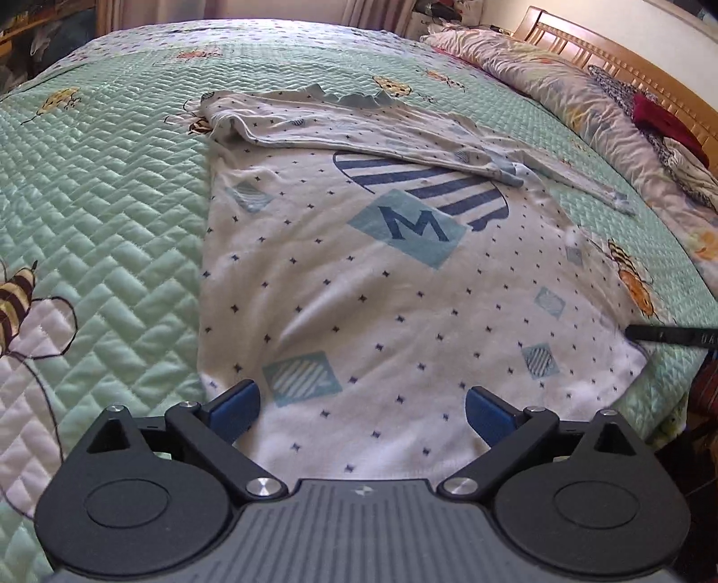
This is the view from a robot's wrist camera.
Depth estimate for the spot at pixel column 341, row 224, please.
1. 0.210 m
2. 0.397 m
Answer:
1. 0.210 m
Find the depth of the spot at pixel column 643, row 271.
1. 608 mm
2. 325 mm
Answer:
2. 325 mm
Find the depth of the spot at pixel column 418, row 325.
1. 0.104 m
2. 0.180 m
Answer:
2. 0.180 m
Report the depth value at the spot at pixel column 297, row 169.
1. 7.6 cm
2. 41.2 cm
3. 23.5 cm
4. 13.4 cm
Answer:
3. 23.5 cm
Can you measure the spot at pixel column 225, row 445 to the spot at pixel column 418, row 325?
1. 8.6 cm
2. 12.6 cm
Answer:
2. 12.6 cm
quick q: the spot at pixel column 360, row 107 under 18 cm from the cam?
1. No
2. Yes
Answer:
1. No
